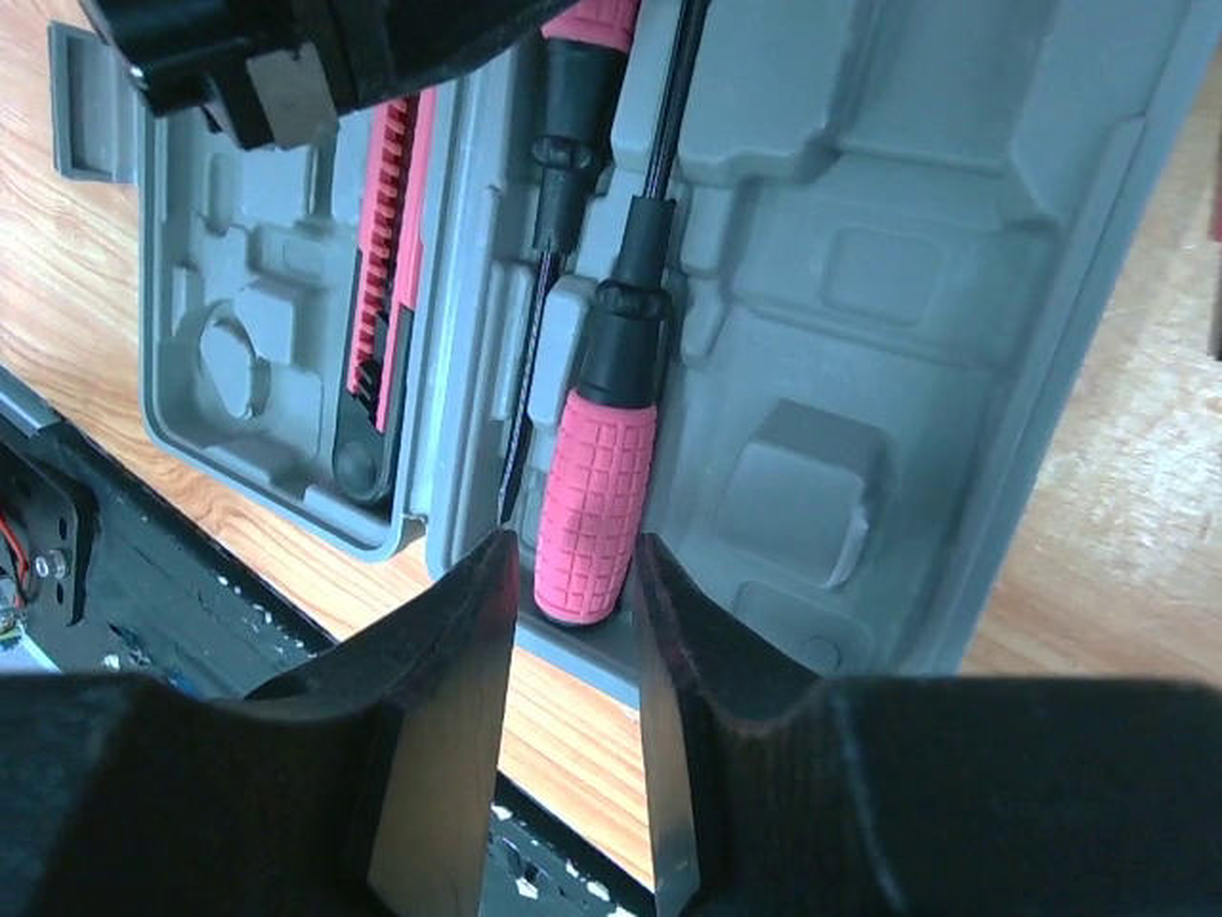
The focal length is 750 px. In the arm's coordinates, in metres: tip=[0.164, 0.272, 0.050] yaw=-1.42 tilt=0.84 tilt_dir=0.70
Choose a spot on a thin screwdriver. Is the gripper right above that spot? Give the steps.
Thin screwdriver: at (592, 37)
Spot straight below the gripper: (608, 534)
Error right in the image: about -0.003 m
Error up in the image: about 0.100 m
Image right, in the arm's axes = (cos(yaw), sin(yaw)) = (cos(-1.42), sin(-1.42)) = (0.150, -0.989)
Image up, in the arm's axes = (-sin(yaw), cos(yaw)) = (0.989, 0.150)
Move = error right * image right + error up * image up = -0.003 * (0.150, -0.989) + 0.100 * (0.989, 0.150) = (0.098, 0.018) m
New position = tip + move = (0.164, 0.272) + (0.098, 0.018) = (0.262, 0.290) m
Length of the move = sqrt(0.098^2 + 0.018^2) = 0.100 m
Lined up (within 0.02 m)? 0.100 >= 0.02, so no
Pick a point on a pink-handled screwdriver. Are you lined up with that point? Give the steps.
Pink-handled screwdriver: at (604, 449)
Spot straight below the gripper: (608, 534)
Error right in the image: about 0.000 m
Error up in the image: about 0.018 m
Image right, in the arm's axes = (cos(yaw), sin(yaw)) = (cos(-1.42), sin(-1.42)) = (0.150, -0.989)
Image up, in the arm's axes = (-sin(yaw), cos(yaw)) = (0.989, 0.150)
Move = error right * image right + error up * image up = 0.000 * (0.150, -0.989) + 0.018 * (0.989, 0.150) = (0.018, 0.003) m
New position = tip + move = (0.164, 0.272) + (0.018, 0.003) = (0.182, 0.275) m
Length of the move = sqrt(0.018^2 + 0.003^2) = 0.018 m
Lined up (within 0.02 m)? 0.018 < 0.02, so yes
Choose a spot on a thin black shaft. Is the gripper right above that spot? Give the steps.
Thin black shaft: at (663, 170)
Spot straight below the gripper: (608, 534)
Error right in the image: about 0.010 m
Error up in the image: about 0.074 m
Image right, in the arm's axes = (cos(yaw), sin(yaw)) = (cos(-1.42), sin(-1.42)) = (0.150, -0.989)
Image up, in the arm's axes = (-sin(yaw), cos(yaw)) = (0.989, 0.150)
Move = error right * image right + error up * image up = 0.010 * (0.150, -0.989) + 0.074 * (0.989, 0.150) = (0.075, 0.001) m
New position = tip + move = (0.164, 0.272) + (0.075, 0.001) = (0.239, 0.273) m
Length of the move = sqrt(0.075^2 + 0.001^2) = 0.075 m
Lined up (within 0.02 m)? 0.075 >= 0.02, so no
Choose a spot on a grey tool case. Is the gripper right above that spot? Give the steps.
Grey tool case: at (913, 186)
Spot straight below the gripper: (608, 534)
Error right in the image: about 0.055 m
Error up in the image: about 0.070 m
Image right, in the arm's axes = (cos(yaw), sin(yaw)) = (cos(-1.42), sin(-1.42)) = (0.150, -0.989)
Image up, in the arm's axes = (-sin(yaw), cos(yaw)) = (0.989, 0.150)
Move = error right * image right + error up * image up = 0.055 * (0.150, -0.989) + 0.070 * (0.989, 0.150) = (0.077, -0.044) m
New position = tip + move = (0.164, 0.272) + (0.077, -0.044) = (0.241, 0.228) m
Length of the move = sqrt(0.077^2 + (-0.044)^2) = 0.089 m
Lined up (within 0.02 m)? 0.089 >= 0.02, so no
